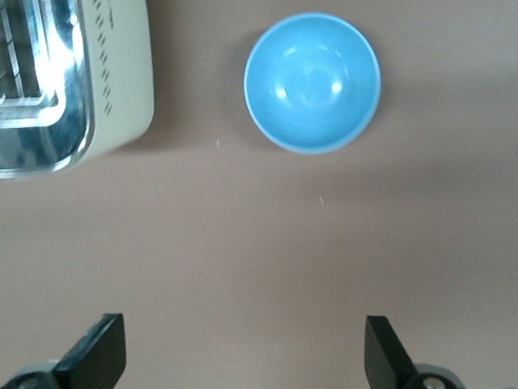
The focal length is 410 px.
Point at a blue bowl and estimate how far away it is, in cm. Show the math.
Pixel: (312, 79)
Opposite edges: (281, 21), (343, 145)
Size in pixels = √((343 - 281)² + (145 - 21)²) = 139 px
Real size ≈ 13.9 cm
Depth = focal length × real size / size in pixels = 410 × 13.9 / 139 = 41.0 cm
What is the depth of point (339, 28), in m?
0.41
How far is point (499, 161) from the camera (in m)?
0.47
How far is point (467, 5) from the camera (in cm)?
43.3
